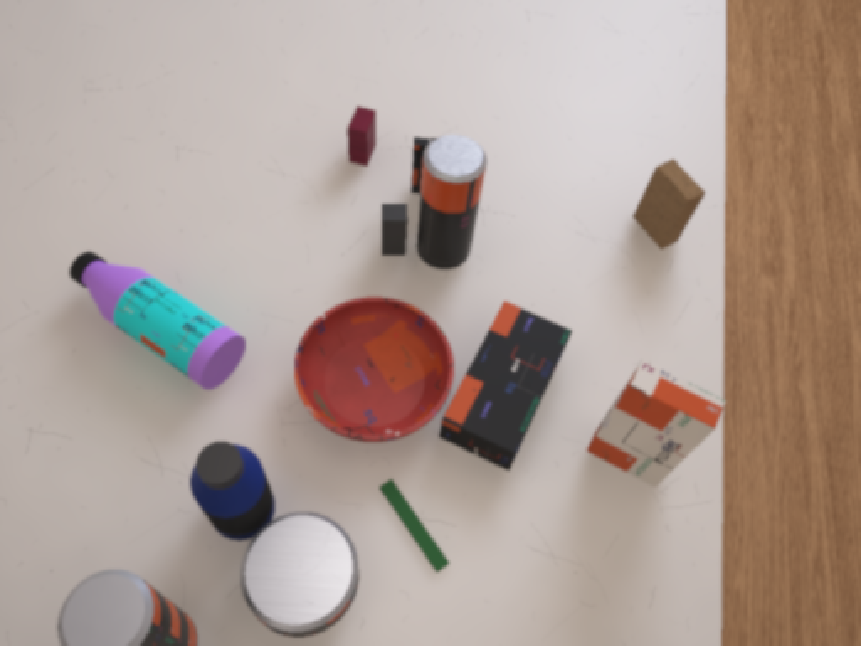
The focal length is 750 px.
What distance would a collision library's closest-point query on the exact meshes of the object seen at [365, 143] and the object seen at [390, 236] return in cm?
9 cm.

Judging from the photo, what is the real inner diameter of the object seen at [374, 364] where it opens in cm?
13 cm.

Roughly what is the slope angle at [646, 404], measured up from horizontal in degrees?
89°.

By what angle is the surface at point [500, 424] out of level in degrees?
0°.

